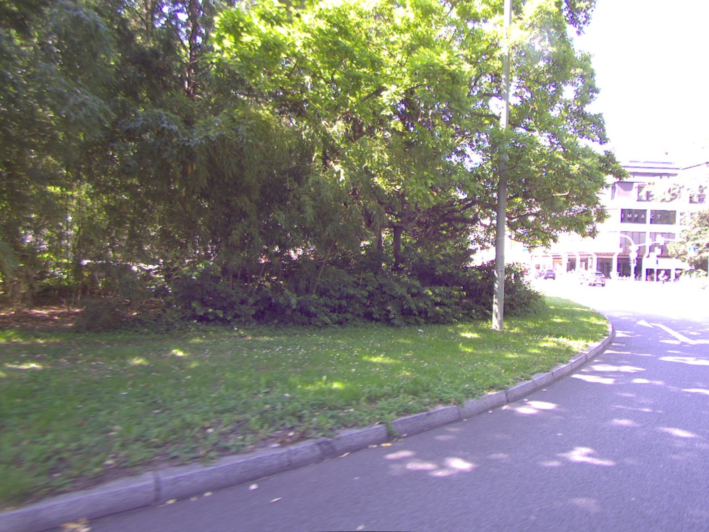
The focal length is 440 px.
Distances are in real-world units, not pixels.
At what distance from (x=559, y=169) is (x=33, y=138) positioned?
926 centimetres

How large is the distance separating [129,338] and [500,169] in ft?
25.8

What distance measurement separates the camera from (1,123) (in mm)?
6738

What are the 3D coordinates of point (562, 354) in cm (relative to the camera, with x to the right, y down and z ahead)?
(333, 136, 691)

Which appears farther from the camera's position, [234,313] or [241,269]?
[241,269]

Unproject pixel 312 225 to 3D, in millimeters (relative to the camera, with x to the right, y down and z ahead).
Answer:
(-857, -796, 8914)

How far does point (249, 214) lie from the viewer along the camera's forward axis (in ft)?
28.5

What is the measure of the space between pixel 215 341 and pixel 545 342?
18.5 feet

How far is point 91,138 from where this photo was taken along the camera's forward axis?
7925mm

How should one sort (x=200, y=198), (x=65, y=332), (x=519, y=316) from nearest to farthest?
(x=65, y=332)
(x=200, y=198)
(x=519, y=316)

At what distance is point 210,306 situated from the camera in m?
8.42

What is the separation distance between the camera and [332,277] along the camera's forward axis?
934 cm

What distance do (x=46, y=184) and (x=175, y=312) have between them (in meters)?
2.80

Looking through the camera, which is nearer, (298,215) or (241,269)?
(298,215)

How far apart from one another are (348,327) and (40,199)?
5542mm

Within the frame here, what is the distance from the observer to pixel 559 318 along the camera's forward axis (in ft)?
36.3

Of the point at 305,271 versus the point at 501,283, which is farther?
the point at 501,283

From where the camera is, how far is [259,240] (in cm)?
844

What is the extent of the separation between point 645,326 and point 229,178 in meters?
11.4

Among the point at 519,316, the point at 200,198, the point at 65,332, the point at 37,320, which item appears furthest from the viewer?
the point at 519,316

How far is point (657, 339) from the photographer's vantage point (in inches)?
382

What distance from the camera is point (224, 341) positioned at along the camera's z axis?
22.1 ft

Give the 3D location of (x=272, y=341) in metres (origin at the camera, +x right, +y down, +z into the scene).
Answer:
(-1.31, 1.16, 7.01)
